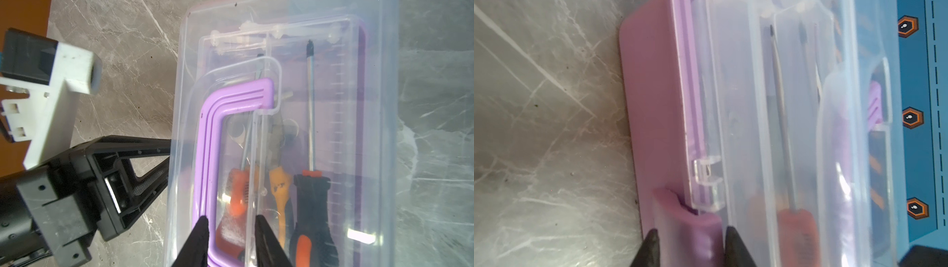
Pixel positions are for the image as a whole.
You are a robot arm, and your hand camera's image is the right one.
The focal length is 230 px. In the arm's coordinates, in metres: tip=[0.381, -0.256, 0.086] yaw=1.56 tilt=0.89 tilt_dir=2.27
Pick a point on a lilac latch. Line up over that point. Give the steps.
Lilac latch: at (688, 246)
Spot straight below the gripper: (690, 242)
Error right in the picture: about -0.003 m
Error up in the picture: about 0.000 m
Picture right, in the arm's axes = (cos(yaw), sin(yaw)) = (cos(1.56), sin(1.56)) = (0.011, 1.000)
Picture up, in the arm's axes = (-sin(yaw), cos(yaw)) = (-1.000, 0.011)
Move = error right * picture right + error up * picture up = -0.003 * (0.011, 1.000) + 0.000 * (-1.000, 0.011) = (0.000, -0.003) m
Target = tip + move = (0.381, -0.256) + (0.000, -0.003) = (0.381, -0.259) m
Distance to move = sqrt(0.000^2 + (-0.003)^2) = 0.003 m
Lined up already (within 0.02 m)? 0.003 < 0.02, so yes
